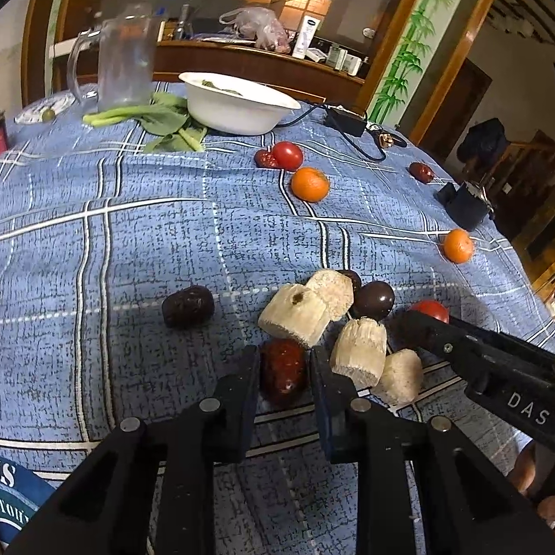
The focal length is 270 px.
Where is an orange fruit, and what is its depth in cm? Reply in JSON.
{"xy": [309, 183], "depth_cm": 20.7}
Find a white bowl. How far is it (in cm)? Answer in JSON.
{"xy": [254, 113], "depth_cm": 23.1}
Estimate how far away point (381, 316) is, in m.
0.15
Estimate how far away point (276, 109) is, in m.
0.23
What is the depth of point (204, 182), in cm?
18.9
